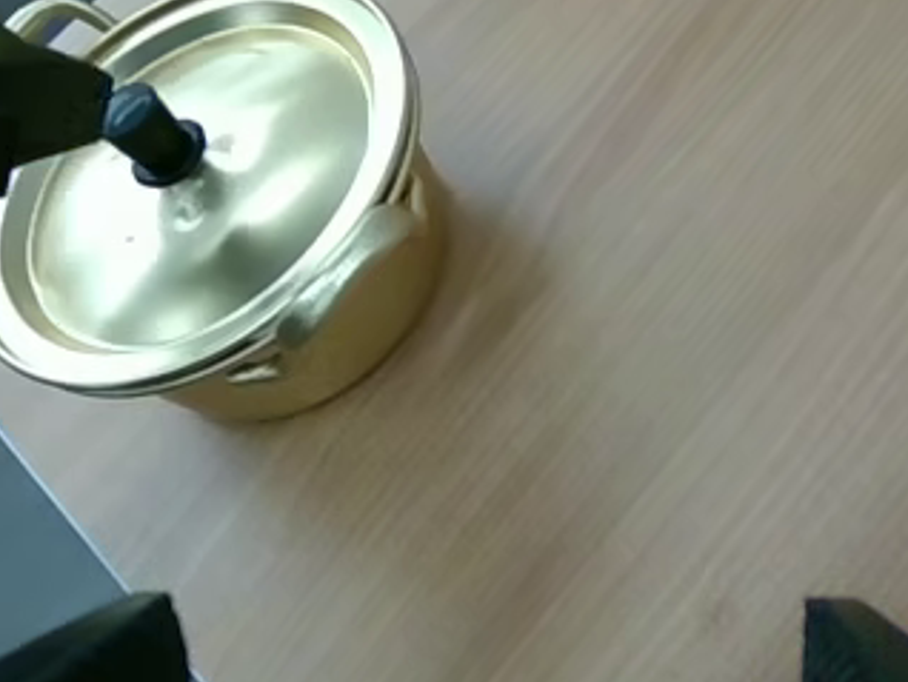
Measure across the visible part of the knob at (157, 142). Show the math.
Real span ≈ 3.2 cm
Edges: (109, 103), (193, 171)
Span in the image = √((193 − 109)² + (171 − 103)²) = 108 px
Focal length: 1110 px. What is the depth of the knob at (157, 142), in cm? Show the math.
Depth = focal length × real span / span in the image = 1110 × 3.2 / 108 = 32.9 cm
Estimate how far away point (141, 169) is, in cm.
36.3
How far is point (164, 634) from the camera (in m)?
0.11
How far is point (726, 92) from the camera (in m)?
0.41
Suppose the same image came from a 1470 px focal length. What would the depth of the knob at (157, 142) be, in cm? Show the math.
Depth = focal length × real span / span in the image = 1470 × 3.2 / 108 = 43.6 cm
